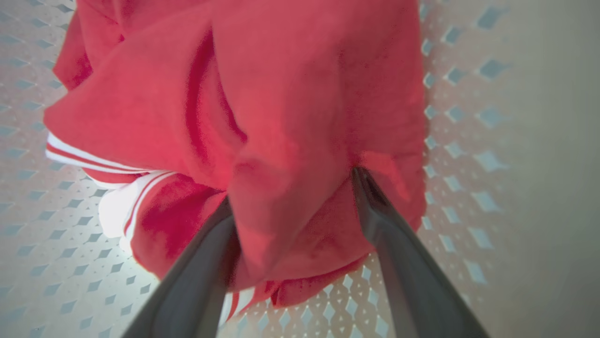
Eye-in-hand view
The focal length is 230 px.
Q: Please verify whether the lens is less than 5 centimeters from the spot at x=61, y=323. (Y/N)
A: N
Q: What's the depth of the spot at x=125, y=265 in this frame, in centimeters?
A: 14.0 centimeters
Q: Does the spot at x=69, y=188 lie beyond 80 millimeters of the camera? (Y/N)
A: Y
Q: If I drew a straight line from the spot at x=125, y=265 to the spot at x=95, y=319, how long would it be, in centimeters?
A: 3.2 centimeters
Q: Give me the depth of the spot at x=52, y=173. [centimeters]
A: 12.1 centimeters
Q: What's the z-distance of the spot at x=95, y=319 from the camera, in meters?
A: 0.114 meters
